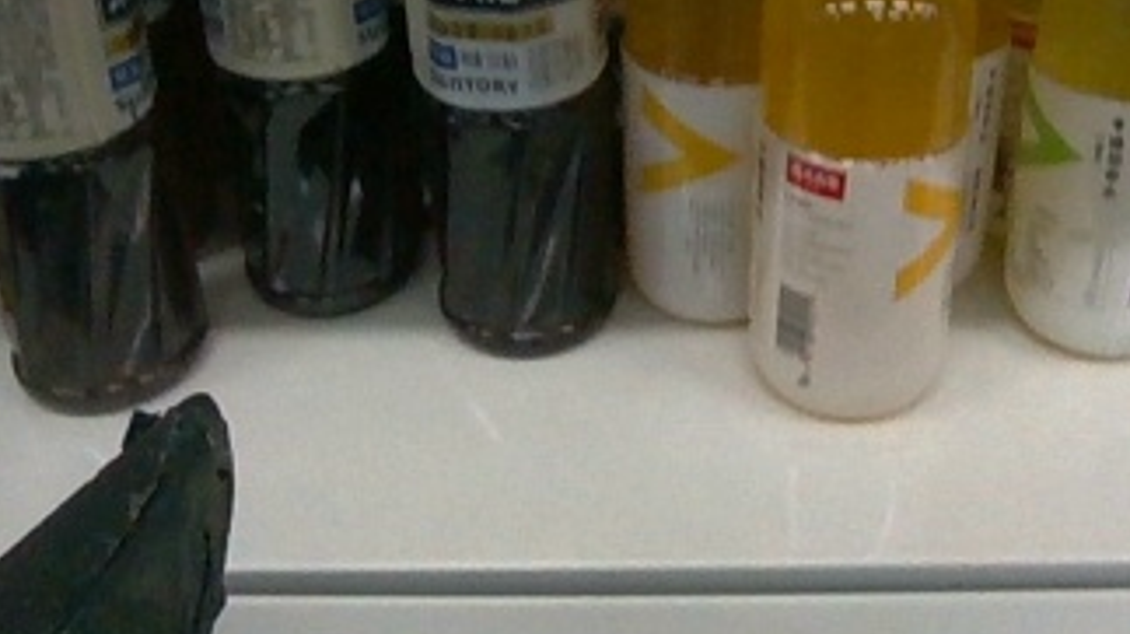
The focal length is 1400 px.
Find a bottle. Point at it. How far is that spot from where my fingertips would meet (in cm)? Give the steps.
Where the fingertips would meet: pixel (793, 428), depth ≈ 10.1 cm
Bottle: pixel (872, 8), depth ≈ 39.4 cm
Ahead = object depth - fingertip depth = 39.4 - 10.1 = 29.3 cm
Right of the fingertips ≈ 4.8 cm
Down from the fingertips ≈ -5.2 cm
Straight-line distance = √(ahead² + right² + down²) = √(29.3² + 4.8² + (-5.2)²) = 30.1 cm
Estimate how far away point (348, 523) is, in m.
0.423
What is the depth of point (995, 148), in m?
0.492
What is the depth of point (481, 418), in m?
0.460
